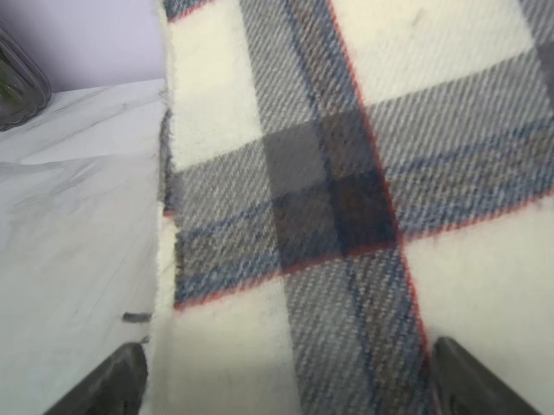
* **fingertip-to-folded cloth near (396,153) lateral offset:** 1.6 inches right
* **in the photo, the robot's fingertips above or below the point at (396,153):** below
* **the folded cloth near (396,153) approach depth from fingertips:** 1.7 inches
